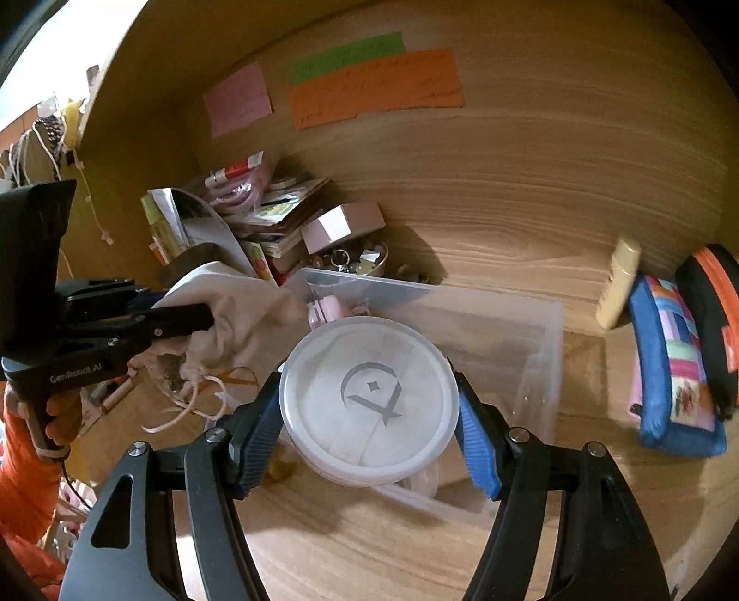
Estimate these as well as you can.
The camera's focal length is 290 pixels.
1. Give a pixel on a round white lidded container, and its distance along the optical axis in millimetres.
(369, 402), 92 mm
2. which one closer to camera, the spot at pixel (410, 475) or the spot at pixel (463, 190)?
Pretty sure it's the spot at pixel (410, 475).
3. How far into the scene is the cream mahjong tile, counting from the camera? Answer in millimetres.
I can't answer that: there isn't a cream mahjong tile in the photo.
